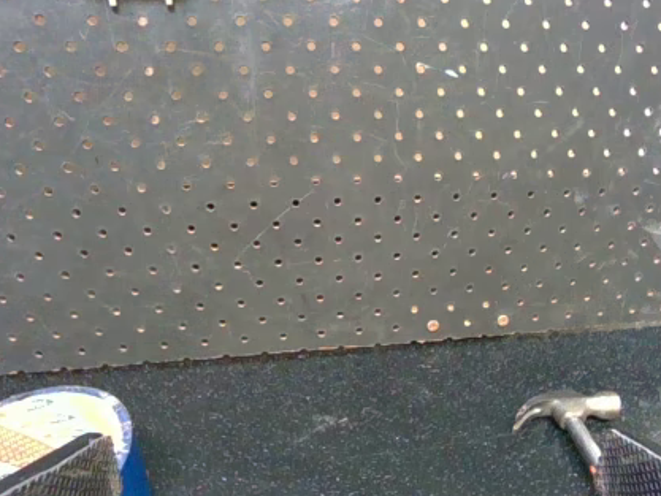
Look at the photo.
Query: How much lateral travel brings the tool tip in line with the tape roll?
Result: 16.4 cm to the left
Query: How much lateral travel brings the tool tip in line with the pegboard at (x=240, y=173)?
Result: 7.4 cm to the left
